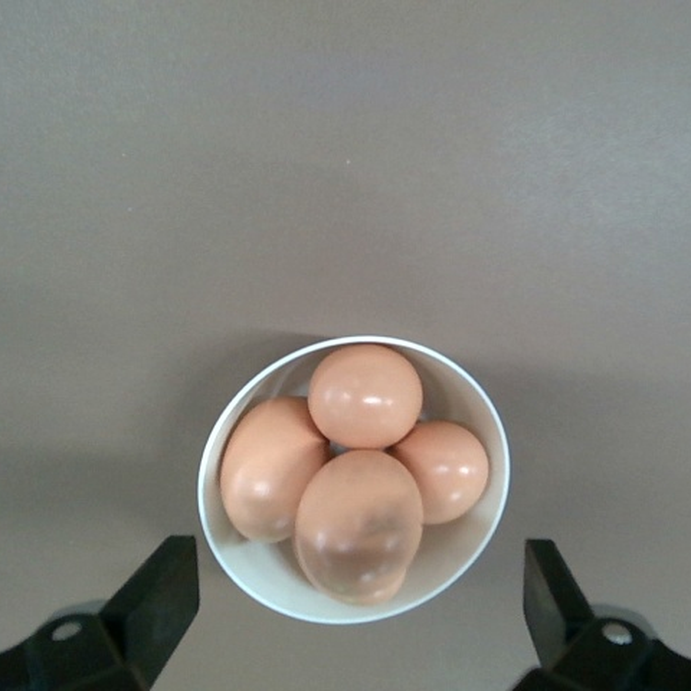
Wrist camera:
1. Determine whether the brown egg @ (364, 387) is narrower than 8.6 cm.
yes
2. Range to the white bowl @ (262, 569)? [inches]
Looks like 8.6 in.
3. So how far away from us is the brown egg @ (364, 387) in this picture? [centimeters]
It's about 20.2 cm away.
